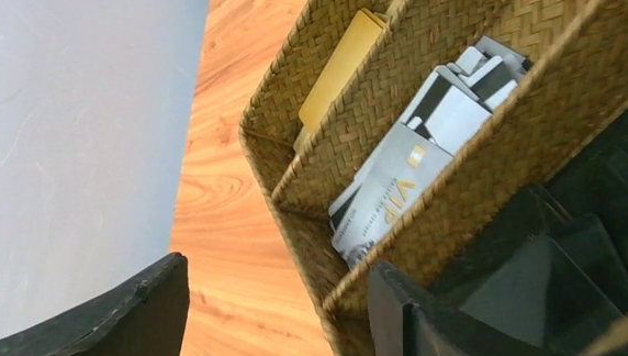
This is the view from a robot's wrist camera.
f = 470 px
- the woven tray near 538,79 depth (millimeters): 175
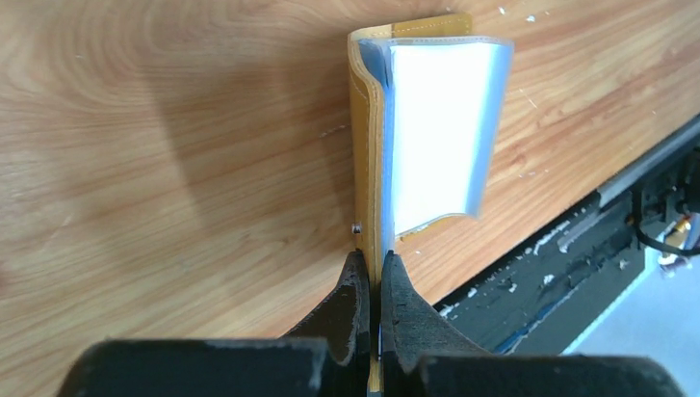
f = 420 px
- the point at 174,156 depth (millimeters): 154
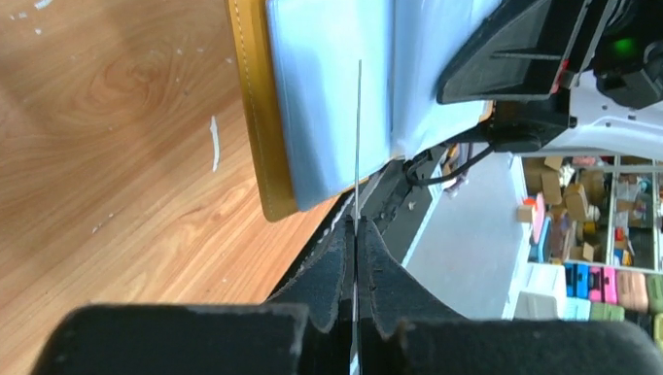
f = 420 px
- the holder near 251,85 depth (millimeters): 147
